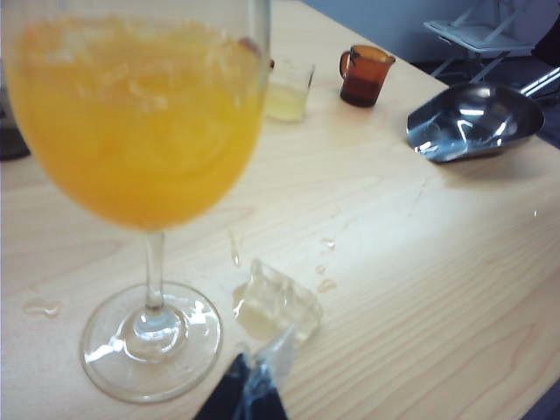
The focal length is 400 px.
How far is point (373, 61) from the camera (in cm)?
49.1
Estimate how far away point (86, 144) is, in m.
0.104
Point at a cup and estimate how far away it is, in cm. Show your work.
Location: (364, 66)
Edges: (348, 101), (373, 46)
Size in the image = √((373 - 348)² + (101 - 46)²) = 60 px
Actual size ≈ 8.1 cm
Depth = focal length × actual size / size in the image = 400 × 8.1 / 60 = 54.0 cm
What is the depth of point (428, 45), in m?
2.213
